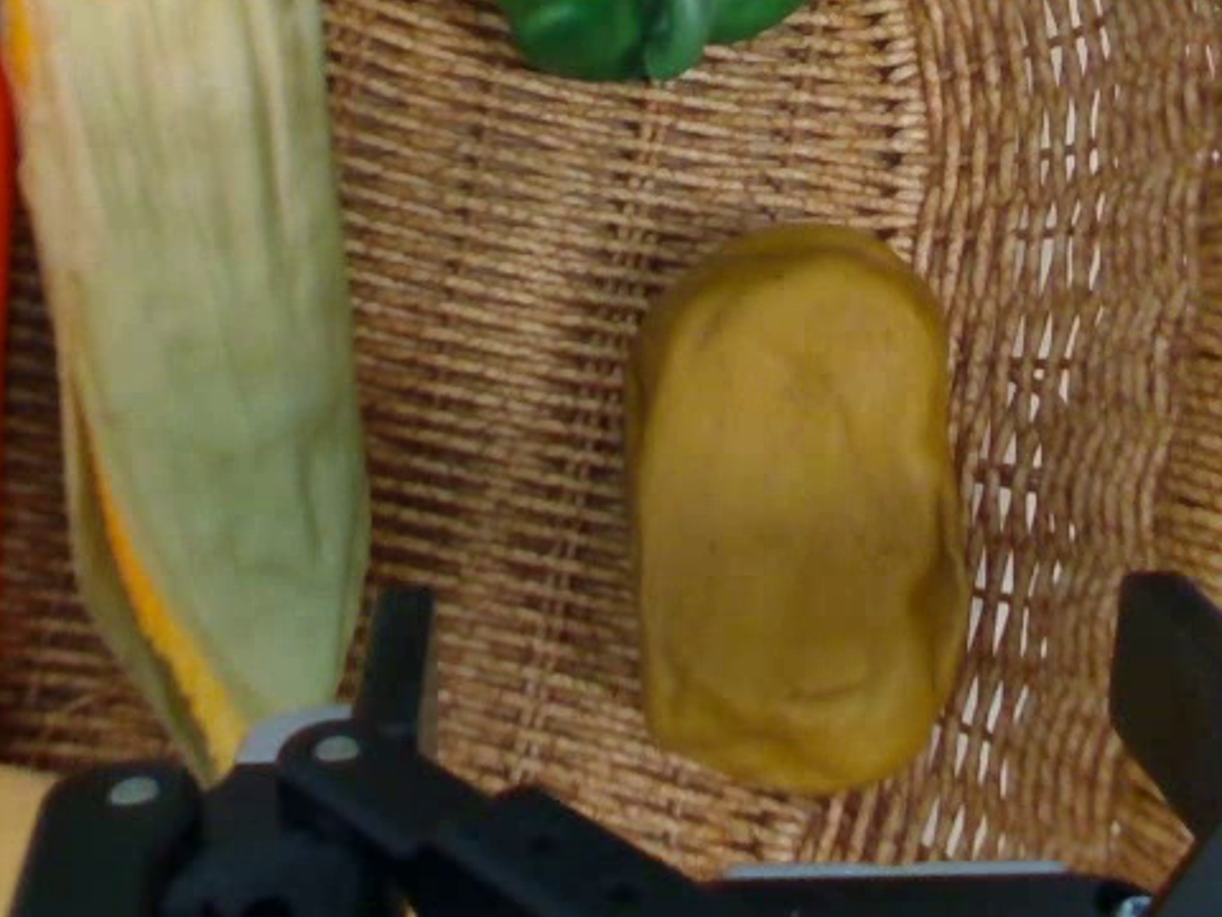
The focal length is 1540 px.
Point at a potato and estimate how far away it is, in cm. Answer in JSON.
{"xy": [798, 510], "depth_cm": 23.7}
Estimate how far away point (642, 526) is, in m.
0.241
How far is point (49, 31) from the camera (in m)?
0.250
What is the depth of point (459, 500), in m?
0.289
